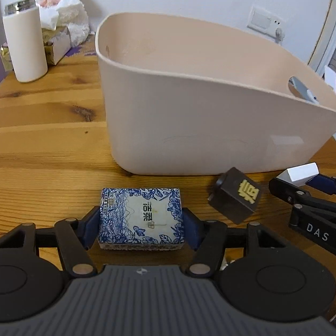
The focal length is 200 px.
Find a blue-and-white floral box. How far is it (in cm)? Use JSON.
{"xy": [141, 218], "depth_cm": 13.2}
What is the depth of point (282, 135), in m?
0.140
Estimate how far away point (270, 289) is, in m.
0.042
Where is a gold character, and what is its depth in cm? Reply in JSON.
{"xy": [248, 191], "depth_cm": 16.1}
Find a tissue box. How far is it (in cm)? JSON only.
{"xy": [56, 42], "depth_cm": 30.8}
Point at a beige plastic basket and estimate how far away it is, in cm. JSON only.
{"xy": [194, 117], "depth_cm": 12.3}
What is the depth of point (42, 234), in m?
0.086
